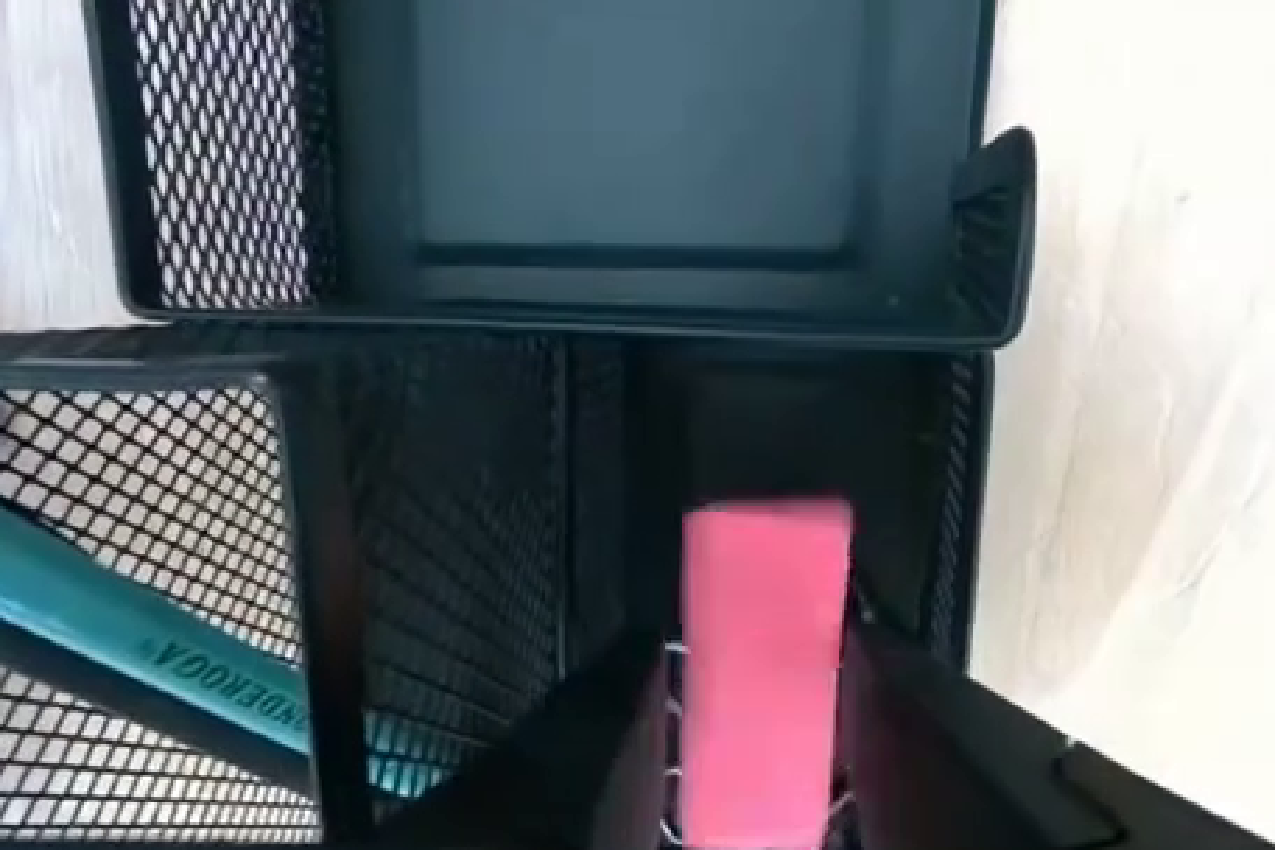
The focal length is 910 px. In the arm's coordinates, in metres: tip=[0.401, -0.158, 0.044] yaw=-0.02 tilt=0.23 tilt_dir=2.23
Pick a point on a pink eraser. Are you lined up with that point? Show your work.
Pink eraser: pixel (764, 655)
Spot straight below the gripper: (729, 666)
Offset right in the picture ≈ 0.005 m
Offset up in the picture ≈ 0.004 m
Picture right, in the arm's axes = (cos(yaw), sin(yaw)) = (cos(-0.02), sin(-0.02)) = (1.000, -0.020)
Picture up, in the arm's axes = (-sin(yaw), cos(yaw)) = (0.020, 1.000)
Move = offset right × picture right + offset up × picture up = 0.005 × (1.000, -0.020) + 0.004 × (0.020, 1.000) = (0.005, 0.004) m
New position = tip + move = (0.401, -0.158) + (0.005, 0.004) = (0.406, -0.154) m
Length of the move = √(0.005² + 0.004²) = 0.006 m
Lined up (within 0.02 m)? 0.006 < 0.02, so yes
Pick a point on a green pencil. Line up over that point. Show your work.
Green pencil: pixel (23, 602)
Spot straight below the gripper: (729, 666)
Offset right in the picture ≈ -0.053 m
Offset up in the picture ≈ 0.018 m
Picture right, in the arm's axes = (cos(yaw), sin(yaw)) = (cos(-0.02), sin(-0.02)) = (1.000, -0.020)
Picture up, in the arm's axes = (-sin(yaw), cos(yaw)) = (0.020, 1.000)
Move = offset right × picture right + offset up × picture up = -0.053 × (1.000, -0.020) + 0.018 × (0.020, 1.000) = (-0.053, 0.019) m
New position = tip + move = (0.401, -0.158) + (-0.053, 0.019) = (0.348, -0.139) m
Length of the move = √((-0.053)² + 0.019²) = 0.056 m
Lined up before the move (within 0.02 m)? 0.056 ≥ 0.02, so no
